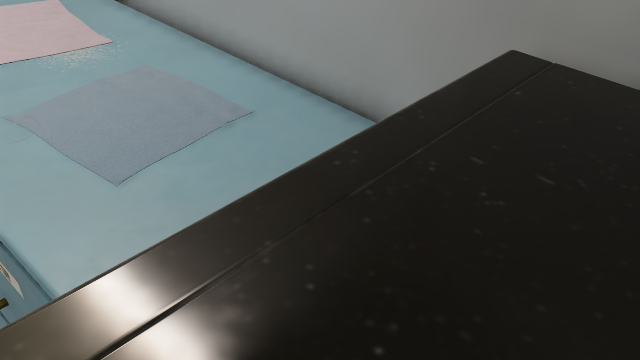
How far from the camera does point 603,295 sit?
22.4 centimetres

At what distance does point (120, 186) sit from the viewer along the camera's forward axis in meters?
0.579

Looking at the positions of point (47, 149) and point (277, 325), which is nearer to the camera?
point (277, 325)

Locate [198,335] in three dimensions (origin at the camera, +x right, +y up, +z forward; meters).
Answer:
(-0.044, -0.056, 0.198)

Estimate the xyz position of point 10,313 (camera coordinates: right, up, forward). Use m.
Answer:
(-0.374, -0.161, 0.660)

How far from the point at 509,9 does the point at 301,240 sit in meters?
0.409

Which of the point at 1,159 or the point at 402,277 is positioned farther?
the point at 1,159

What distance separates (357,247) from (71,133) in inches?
20.88

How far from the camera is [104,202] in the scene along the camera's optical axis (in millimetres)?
556

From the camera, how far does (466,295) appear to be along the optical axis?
0.220 meters

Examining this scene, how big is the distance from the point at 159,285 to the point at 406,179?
0.442ft

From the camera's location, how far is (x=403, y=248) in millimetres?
241

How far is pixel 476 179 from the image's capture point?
288 mm

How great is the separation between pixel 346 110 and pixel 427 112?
0.401 m

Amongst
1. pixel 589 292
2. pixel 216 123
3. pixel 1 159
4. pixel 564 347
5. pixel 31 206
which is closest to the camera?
pixel 564 347

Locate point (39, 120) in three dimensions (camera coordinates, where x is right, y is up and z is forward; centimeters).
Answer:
(-34.8, 7.4, 67.9)

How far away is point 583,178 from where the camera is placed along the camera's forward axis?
29.4cm

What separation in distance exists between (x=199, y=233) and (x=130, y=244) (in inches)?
11.60

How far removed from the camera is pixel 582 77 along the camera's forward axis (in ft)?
1.320

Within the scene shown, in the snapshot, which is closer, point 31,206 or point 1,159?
point 31,206

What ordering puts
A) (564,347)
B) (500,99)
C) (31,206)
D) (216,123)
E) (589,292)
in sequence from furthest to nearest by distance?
(216,123), (31,206), (500,99), (589,292), (564,347)

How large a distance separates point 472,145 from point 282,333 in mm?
172

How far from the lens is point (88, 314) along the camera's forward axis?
20.3 cm
